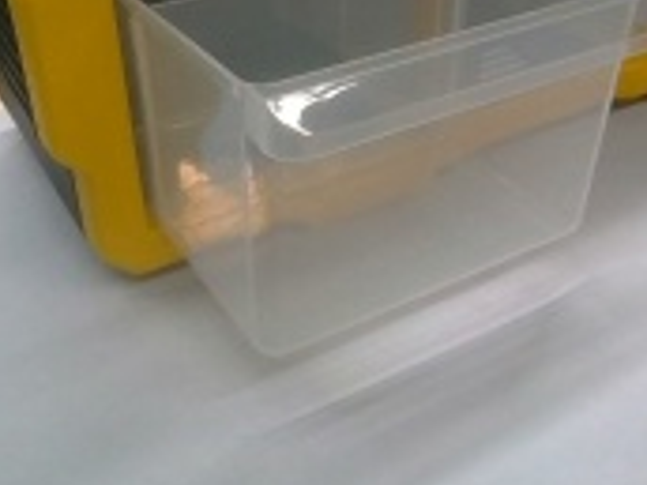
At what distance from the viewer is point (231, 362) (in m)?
0.241

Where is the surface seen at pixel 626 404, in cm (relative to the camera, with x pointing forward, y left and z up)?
(23.2, -8.2, -4.4)

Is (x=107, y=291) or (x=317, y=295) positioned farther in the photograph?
(x=107, y=291)

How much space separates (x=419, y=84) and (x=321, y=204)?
0.039 metres

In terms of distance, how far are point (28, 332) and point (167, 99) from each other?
0.094 metres

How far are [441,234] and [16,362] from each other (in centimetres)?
13.0

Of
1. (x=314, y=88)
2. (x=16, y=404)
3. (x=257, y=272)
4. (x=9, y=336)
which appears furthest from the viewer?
(x=9, y=336)

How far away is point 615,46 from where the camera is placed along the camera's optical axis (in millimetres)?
202

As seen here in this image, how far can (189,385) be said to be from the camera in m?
0.234

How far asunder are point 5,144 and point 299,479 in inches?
8.58

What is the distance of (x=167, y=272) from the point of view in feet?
0.900

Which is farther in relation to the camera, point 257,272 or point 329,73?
point 257,272

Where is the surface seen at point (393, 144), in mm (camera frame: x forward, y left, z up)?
(198, -16, 24)

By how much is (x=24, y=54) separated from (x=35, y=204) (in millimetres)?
106

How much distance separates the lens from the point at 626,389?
236 millimetres

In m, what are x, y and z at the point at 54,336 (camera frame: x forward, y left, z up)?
(0.248, 0.084, -0.029)

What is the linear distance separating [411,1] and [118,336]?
14.1cm

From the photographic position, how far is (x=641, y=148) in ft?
1.123

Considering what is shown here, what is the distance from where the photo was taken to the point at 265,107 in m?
0.161

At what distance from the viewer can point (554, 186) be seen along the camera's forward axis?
9.45 inches

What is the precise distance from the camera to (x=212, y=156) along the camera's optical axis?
19.6cm

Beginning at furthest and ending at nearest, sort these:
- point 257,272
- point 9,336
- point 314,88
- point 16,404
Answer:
point 9,336 > point 16,404 > point 257,272 > point 314,88

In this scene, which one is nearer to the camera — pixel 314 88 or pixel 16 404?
pixel 314 88
